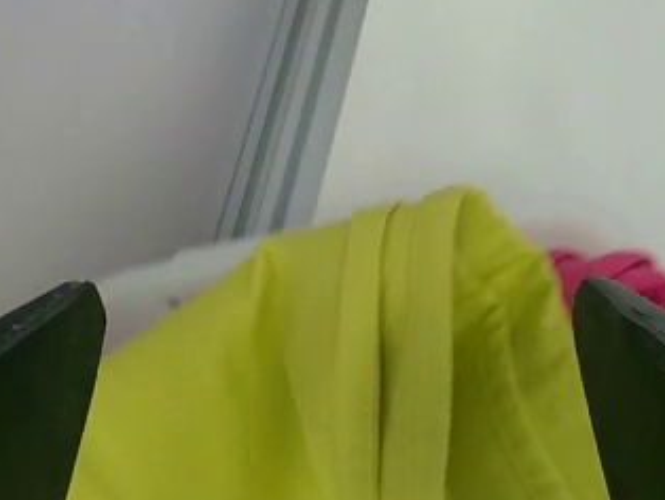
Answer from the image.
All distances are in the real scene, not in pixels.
[INFO] Euclidean distance the spot at x=538, y=113 to the spot at x=94, y=462: 309 mm
[INFO] depth diff the spot at x=549, y=240 - the spot at x=536, y=306: 164 mm
[INFO] shallower of the spot at x=22, y=340 and the spot at x=538, y=113: the spot at x=22, y=340
[INFO] the spot at x=94, y=462 depth: 267 mm
[INFO] the spot at x=320, y=437 depth (from camera): 246 mm
[INFO] the spot at x=314, y=429 depth (from camera): 249 mm
